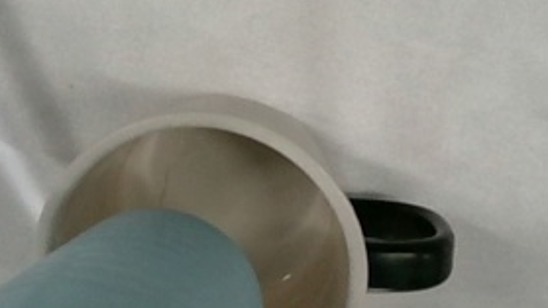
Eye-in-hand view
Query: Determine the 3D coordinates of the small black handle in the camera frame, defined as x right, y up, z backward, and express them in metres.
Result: (0.037, -0.021, -0.257)
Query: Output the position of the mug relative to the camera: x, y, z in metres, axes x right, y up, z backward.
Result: (0.006, -0.017, -0.290)
